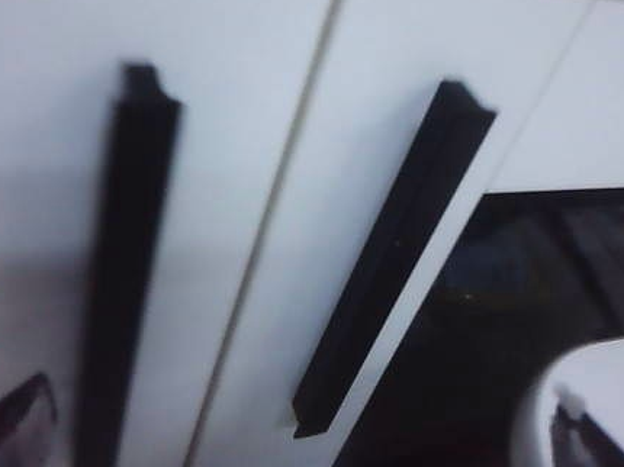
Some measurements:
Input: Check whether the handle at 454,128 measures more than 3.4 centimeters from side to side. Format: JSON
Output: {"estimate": false}
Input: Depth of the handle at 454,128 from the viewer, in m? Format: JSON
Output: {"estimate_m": 0.16}
